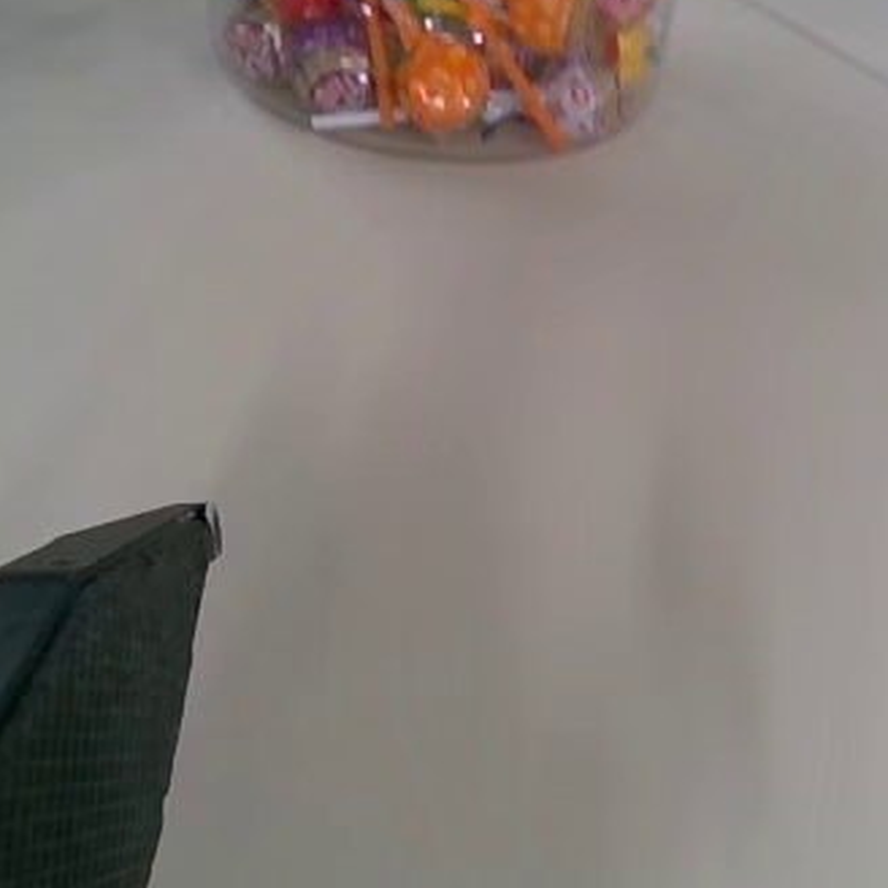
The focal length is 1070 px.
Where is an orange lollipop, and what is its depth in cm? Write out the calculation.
Location: (448, 85)
Endpoints: (445, 36), (445, 134)
Span in pixels = 134 - 36 = 98 px
Physical span ≈ 2.3 cm
Distance = focal length · physical span / span in pixels = 1070 · 2.3 / 98 = 25.1 cm
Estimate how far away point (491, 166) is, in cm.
26.7
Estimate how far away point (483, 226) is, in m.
0.25
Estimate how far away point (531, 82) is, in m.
0.27
